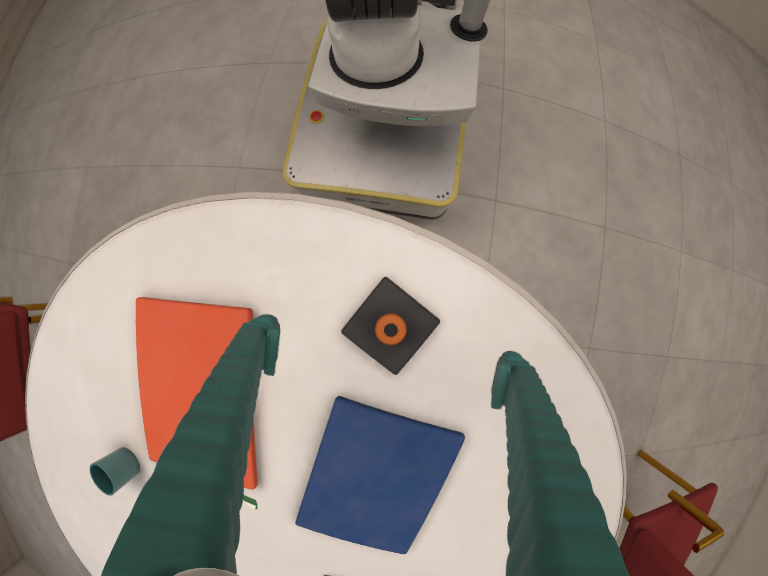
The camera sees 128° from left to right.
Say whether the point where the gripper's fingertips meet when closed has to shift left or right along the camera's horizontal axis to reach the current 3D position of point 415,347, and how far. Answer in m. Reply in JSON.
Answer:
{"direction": "right", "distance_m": 0.040}

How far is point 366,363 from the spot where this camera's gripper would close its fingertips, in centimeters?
18.5

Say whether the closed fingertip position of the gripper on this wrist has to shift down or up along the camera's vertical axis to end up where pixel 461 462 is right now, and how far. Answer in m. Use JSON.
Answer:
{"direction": "down", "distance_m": 0.206}

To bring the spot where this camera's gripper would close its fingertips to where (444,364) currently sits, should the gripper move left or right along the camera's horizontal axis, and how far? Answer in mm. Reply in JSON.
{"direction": "right", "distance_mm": 83}

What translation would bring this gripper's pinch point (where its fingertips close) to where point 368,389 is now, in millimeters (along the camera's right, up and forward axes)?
(-25, -81, 179)

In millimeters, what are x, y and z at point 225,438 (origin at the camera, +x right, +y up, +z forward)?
(-48, -45, 89)

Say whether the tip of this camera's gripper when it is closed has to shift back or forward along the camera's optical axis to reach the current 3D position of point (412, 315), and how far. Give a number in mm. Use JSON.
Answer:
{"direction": "forward", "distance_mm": 165}

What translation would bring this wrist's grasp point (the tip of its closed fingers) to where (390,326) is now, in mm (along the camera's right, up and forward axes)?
(5, 15, 138)

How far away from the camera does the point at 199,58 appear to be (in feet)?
3.98

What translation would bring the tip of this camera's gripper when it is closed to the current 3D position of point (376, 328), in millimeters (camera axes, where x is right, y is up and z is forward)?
(-12, 12, 141)

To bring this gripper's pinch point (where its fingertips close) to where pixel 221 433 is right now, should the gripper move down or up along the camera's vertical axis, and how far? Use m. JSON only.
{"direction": "up", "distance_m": 0.019}

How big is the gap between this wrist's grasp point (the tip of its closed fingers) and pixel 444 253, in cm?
22.3

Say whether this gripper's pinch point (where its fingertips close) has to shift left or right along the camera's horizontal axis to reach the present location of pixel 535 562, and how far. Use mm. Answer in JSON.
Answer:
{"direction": "right", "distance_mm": 32}

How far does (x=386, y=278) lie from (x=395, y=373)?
0.431ft

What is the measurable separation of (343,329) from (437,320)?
0.421 feet

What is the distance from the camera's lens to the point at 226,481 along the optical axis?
0.07m

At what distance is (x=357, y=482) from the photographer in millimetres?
464

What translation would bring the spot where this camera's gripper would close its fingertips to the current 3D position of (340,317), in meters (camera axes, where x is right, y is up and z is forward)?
(-0.063, 0.023, 0.177)

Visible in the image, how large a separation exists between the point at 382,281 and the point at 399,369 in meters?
0.12

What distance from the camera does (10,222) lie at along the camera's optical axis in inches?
49.53
